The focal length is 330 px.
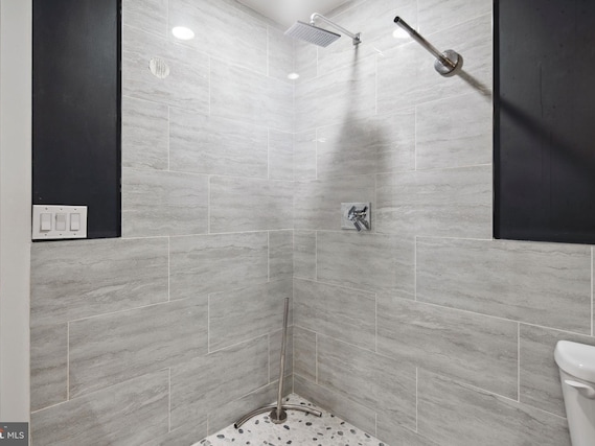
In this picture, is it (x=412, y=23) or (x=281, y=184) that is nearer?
(x=412, y=23)

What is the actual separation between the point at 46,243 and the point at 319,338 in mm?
1297

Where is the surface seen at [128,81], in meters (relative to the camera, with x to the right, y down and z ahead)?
(-0.65, -0.54, 1.26)

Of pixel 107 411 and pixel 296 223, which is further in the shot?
pixel 296 223

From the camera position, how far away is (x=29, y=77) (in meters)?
1.04

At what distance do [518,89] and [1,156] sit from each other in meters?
1.69

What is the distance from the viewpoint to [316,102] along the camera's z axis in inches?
70.4

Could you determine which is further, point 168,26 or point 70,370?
point 168,26

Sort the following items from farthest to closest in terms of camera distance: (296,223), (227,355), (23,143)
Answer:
(296,223) → (227,355) → (23,143)

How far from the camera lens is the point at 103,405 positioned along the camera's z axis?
1213 millimetres

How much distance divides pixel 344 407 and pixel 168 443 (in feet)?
2.70

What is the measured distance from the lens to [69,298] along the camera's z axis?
1.13 meters

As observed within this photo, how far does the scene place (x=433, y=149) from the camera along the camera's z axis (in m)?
1.34

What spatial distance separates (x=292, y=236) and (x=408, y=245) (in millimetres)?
692

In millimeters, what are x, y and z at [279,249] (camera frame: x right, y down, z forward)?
(-99, 145, 1834)

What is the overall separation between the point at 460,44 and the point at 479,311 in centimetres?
100

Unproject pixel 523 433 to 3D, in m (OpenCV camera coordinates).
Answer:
(0.76, 0.71, 1.13)

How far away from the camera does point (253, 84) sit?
170 cm

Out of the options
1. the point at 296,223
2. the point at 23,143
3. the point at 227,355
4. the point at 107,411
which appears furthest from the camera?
the point at 296,223

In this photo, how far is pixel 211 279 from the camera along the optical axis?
1.53 meters

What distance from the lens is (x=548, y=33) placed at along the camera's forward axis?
1.09 meters

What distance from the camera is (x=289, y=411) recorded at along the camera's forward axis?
5.71 ft

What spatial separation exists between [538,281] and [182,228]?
1.34m
